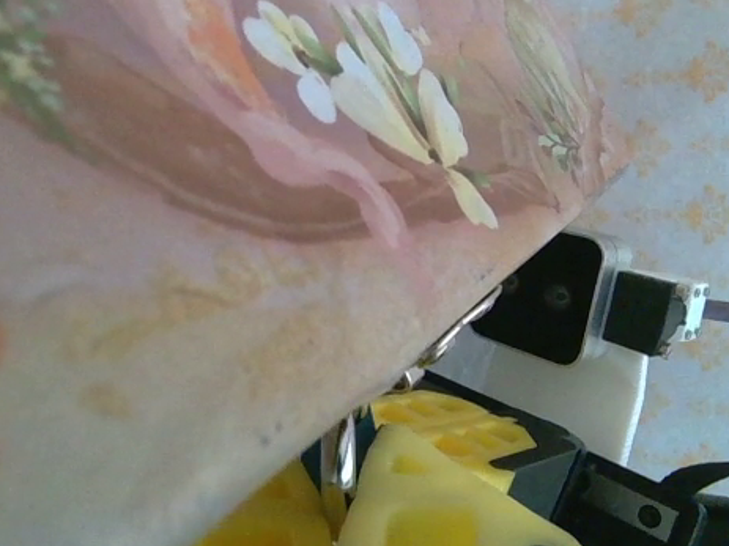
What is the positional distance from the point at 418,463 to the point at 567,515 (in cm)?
12.8

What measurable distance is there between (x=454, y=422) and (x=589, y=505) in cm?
5.3

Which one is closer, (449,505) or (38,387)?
(38,387)

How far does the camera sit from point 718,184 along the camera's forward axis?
641 mm

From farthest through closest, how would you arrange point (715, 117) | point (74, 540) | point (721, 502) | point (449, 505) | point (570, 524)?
point (715, 117), point (721, 502), point (570, 524), point (449, 505), point (74, 540)

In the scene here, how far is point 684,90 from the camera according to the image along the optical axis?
63.5 centimetres

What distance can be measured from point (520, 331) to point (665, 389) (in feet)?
1.95

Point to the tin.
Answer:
(148, 106)

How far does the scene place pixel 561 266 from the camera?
19.6cm

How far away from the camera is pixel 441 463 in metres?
0.08

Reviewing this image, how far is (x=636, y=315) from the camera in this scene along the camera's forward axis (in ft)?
0.63

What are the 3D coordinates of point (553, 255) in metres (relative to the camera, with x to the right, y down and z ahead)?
(0.059, -0.006, 0.198)

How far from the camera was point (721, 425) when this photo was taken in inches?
27.33

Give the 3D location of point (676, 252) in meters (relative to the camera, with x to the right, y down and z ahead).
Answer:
(0.332, -0.022, 0.676)

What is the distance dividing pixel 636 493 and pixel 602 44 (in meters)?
0.60

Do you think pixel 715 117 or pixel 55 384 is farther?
pixel 715 117

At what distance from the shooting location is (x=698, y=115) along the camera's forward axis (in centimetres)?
63.5

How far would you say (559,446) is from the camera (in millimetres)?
166
